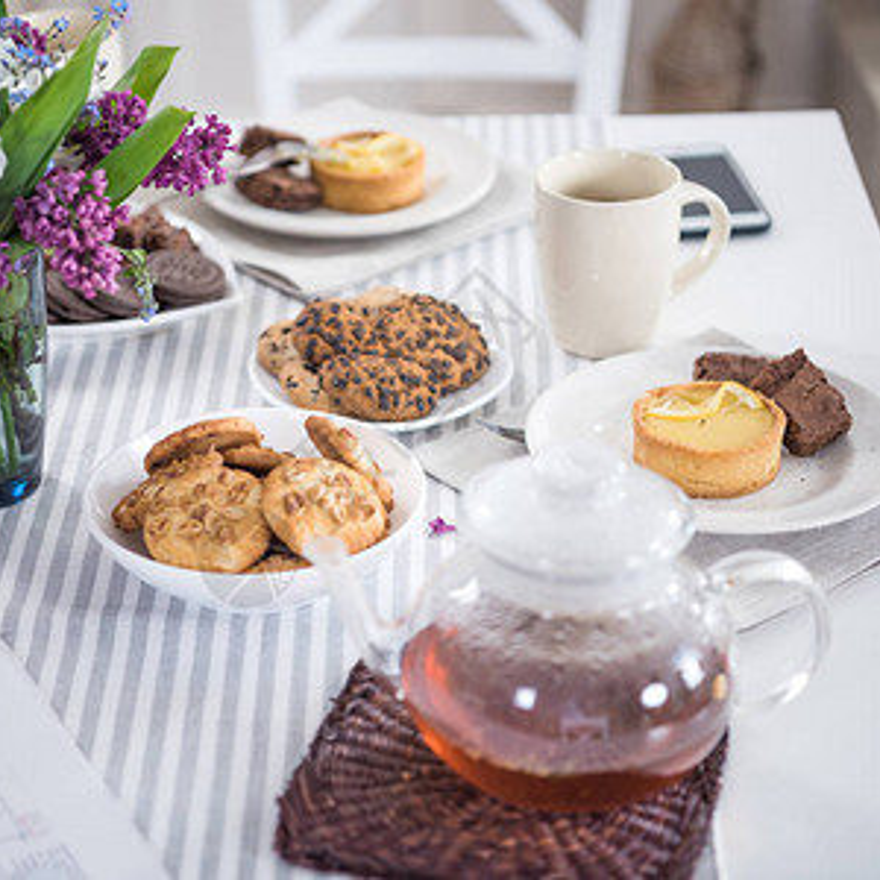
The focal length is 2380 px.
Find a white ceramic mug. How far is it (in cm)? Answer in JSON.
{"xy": [614, 244], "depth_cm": 133.0}
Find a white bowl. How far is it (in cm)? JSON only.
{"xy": [265, 582], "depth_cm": 109.2}
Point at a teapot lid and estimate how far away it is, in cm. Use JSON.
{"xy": [576, 511], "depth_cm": 94.8}
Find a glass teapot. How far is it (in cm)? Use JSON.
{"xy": [573, 632], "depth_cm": 95.9}
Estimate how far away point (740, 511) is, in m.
1.173
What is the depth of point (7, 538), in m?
1.199
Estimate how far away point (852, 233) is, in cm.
151.3
